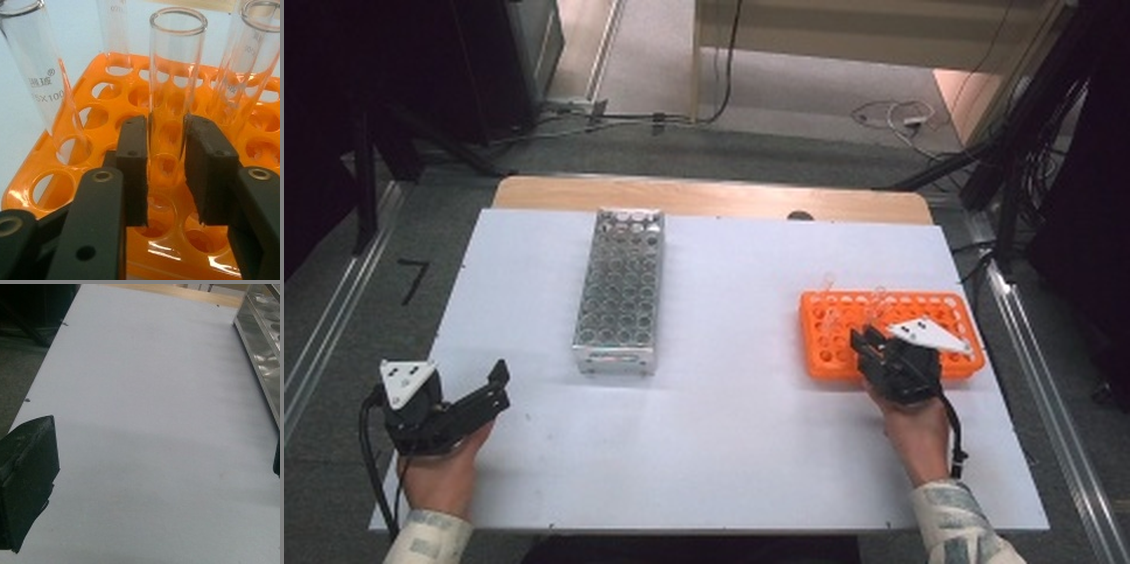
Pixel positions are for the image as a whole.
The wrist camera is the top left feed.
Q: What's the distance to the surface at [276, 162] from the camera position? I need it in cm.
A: About 12.0 centimeters
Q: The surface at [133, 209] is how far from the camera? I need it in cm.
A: About 7.9 centimeters
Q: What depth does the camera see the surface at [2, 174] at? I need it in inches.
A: About 6.8 inches
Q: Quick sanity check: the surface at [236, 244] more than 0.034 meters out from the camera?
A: Yes
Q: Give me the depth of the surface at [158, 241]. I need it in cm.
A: About 9.4 centimeters
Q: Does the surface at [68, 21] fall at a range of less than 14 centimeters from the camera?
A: No
